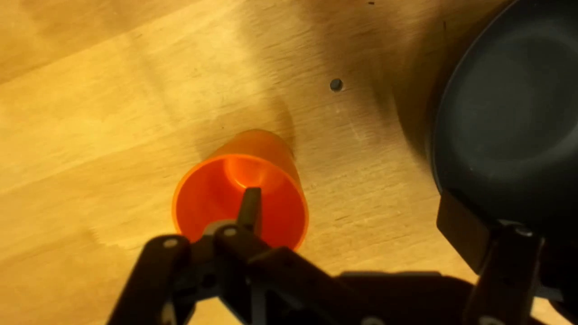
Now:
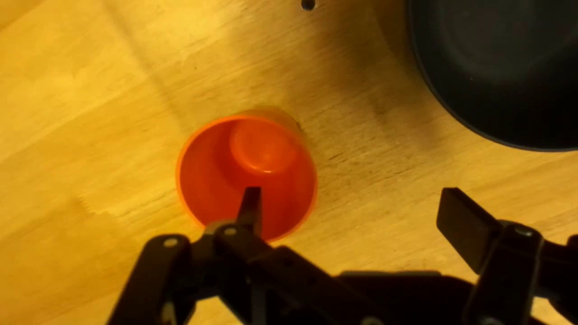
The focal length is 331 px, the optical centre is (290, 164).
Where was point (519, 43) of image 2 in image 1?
[516, 143]
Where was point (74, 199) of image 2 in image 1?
[86, 229]
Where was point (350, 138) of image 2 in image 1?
[357, 204]
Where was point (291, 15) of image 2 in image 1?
[320, 93]
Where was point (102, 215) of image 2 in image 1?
[111, 246]
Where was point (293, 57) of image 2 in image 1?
[316, 130]
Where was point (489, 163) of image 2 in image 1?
hidden
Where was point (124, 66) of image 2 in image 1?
[154, 117]
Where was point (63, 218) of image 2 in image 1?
[72, 246]
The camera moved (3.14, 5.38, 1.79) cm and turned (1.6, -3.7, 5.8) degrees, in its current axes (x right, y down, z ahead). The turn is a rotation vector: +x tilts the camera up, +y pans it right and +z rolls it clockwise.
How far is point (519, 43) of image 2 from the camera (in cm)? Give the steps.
In image 1: (516, 143)
Lens distortion: small
Corrected for the turn = (516, 143) rotated by (-1.6, 3.7, -5.8) degrees = (545, 127)
Shift in y = 127 − 43 = 84 px
Pixels from centre = 127 − 164 = -37 px
Depth = (focal length × move down − pixels from centre × move ahead) ÷ shift = (331 × 5.38 − (-37) × 1.79) ÷ 84 = (1780.78 − (-66.23)) ÷ 84 = 1847.01 ÷ 84 = 22.0 cm
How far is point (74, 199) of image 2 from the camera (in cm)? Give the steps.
In image 1: (86, 229)
Lens distortion: small
Corrected for the turn = (86, 229) rotated by (-1.6, 3.7, -5.8) degrees = (121, 255)
Shift in y = 255 − 199 = 56 px
Pixels from centre = 255 − 164 = 91 px
Depth = (focal length × move down − pixels from centre × move ahead) ÷ shift = (331 × 5.38 − 91 × 1.79) ÷ 56 = (1780.78 − 162.89) ÷ 56 = 1617.89 ÷ 56 = 28.9 cm
